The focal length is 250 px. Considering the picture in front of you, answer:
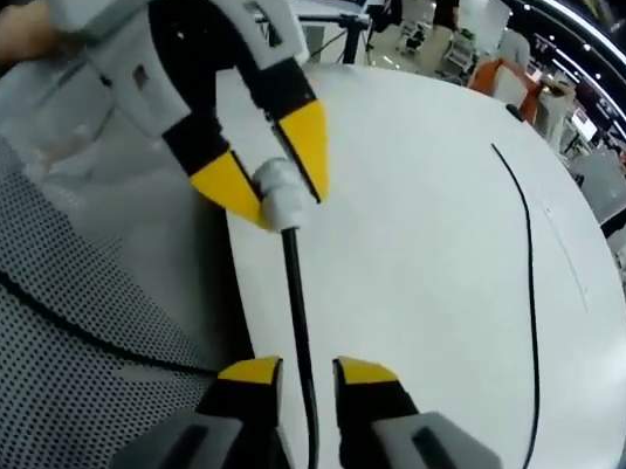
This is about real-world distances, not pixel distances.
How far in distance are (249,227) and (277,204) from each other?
0.134 metres

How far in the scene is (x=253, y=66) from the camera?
8.4 cm

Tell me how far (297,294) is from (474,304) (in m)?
0.216

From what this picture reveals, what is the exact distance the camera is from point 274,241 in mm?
226

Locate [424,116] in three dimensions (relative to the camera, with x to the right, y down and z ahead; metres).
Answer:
(0.218, -0.237, 0.413)

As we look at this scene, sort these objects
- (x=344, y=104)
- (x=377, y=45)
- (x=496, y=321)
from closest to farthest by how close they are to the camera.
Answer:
1. (x=496, y=321)
2. (x=344, y=104)
3. (x=377, y=45)

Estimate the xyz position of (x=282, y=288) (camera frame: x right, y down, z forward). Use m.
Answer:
(-0.026, 0.045, 0.203)

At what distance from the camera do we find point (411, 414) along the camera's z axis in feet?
0.191

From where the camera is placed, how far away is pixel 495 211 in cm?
29.8

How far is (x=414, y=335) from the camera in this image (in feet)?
0.633

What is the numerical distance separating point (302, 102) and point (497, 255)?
0.303m

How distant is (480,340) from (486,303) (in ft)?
0.148

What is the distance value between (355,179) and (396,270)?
11.8 cm

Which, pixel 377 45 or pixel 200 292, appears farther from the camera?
pixel 377 45

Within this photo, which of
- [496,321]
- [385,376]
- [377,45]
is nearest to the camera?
[385,376]

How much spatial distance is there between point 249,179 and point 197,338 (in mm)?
139

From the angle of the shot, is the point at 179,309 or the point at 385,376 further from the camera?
the point at 179,309

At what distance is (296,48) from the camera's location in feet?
0.273

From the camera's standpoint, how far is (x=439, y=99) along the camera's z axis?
1.615ft

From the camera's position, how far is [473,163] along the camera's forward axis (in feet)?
1.164

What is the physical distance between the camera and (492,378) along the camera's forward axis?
17.1 cm

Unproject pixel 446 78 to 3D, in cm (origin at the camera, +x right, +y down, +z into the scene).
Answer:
(174.8, -208.9, 243.2)

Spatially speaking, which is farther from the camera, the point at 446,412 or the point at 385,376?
the point at 446,412
